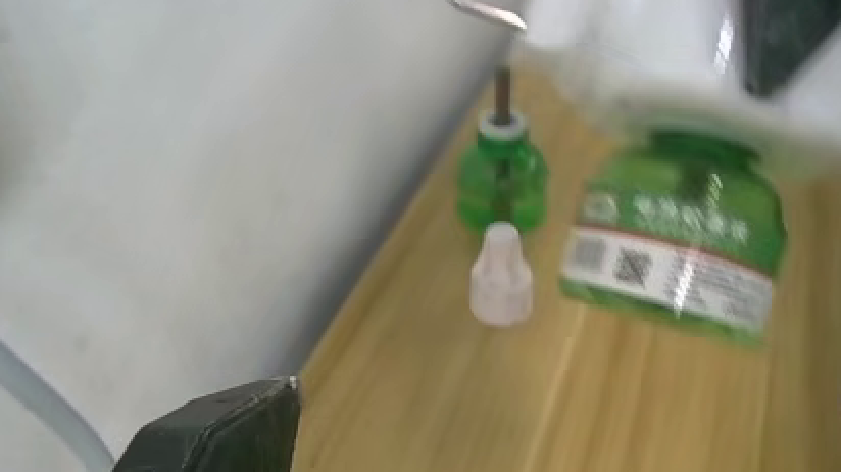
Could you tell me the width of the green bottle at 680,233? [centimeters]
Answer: approximately 3.7 centimeters
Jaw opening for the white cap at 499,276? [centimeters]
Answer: approximately 2.2 centimeters
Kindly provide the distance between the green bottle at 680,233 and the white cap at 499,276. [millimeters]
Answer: approximately 164 millimeters
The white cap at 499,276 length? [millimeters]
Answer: approximately 39 millimeters
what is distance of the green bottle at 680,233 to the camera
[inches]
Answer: approximately 5.4 inches
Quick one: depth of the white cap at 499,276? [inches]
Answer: approximately 11.7 inches
